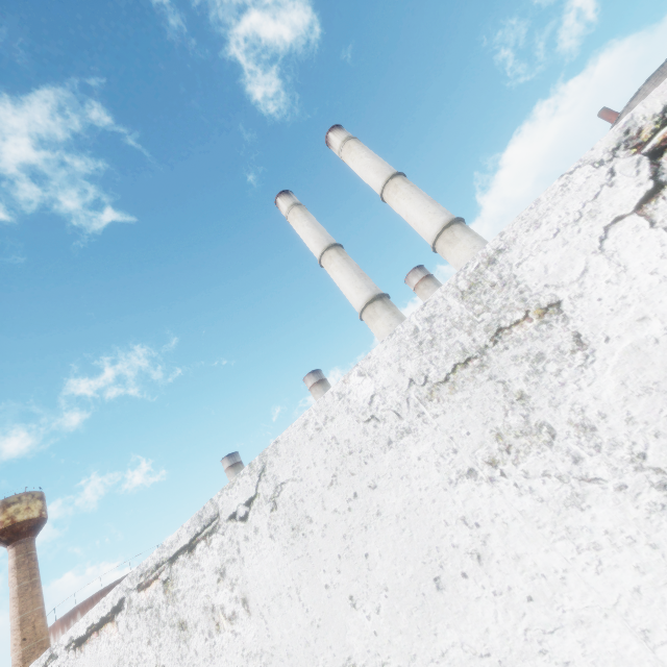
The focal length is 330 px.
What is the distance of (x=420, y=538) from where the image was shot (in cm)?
169

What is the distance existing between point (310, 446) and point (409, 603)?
37.0 inches

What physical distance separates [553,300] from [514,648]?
1.53m

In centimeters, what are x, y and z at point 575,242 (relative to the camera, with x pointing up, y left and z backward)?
(42, -112, -154)

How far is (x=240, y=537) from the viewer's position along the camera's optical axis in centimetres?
230

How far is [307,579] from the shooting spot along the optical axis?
6.50 ft

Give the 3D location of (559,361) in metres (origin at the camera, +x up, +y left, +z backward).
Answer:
(-0.12, -1.02, -1.51)

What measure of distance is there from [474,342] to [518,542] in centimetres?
92

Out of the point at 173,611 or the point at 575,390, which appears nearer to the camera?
the point at 575,390

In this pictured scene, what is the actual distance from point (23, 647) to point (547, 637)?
80.2m

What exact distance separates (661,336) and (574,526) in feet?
2.81

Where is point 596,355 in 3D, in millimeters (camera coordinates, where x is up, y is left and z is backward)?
(-97, -1135, -1438)

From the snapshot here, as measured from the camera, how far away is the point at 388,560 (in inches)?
69.2

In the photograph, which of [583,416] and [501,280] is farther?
[501,280]

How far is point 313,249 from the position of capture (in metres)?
27.6

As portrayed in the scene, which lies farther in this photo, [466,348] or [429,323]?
[429,323]

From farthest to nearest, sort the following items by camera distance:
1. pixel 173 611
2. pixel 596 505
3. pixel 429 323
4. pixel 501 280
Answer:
pixel 173 611, pixel 429 323, pixel 501 280, pixel 596 505

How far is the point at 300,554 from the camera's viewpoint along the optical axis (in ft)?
6.67

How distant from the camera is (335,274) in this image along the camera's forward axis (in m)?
25.8

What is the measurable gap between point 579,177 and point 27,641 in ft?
267

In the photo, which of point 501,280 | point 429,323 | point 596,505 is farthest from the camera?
point 429,323

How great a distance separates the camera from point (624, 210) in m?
1.47

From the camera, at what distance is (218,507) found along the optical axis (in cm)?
245
